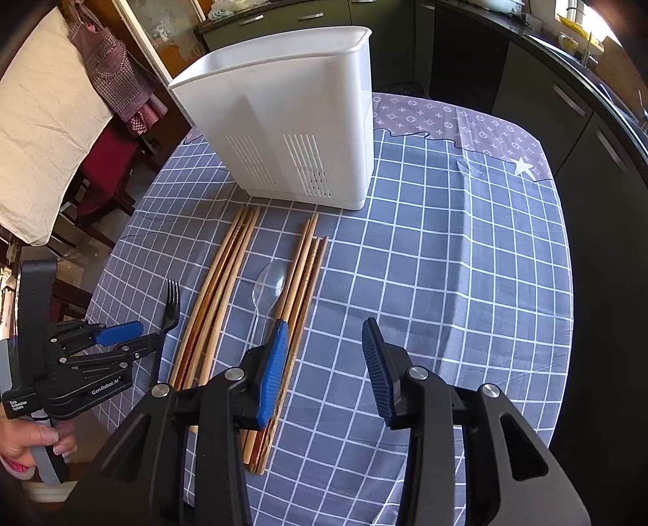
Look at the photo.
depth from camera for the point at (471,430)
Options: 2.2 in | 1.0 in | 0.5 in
2.2 in
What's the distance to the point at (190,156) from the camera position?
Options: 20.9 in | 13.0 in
13.0 in
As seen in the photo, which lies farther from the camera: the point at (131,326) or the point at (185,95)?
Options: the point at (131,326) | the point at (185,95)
the point at (131,326)
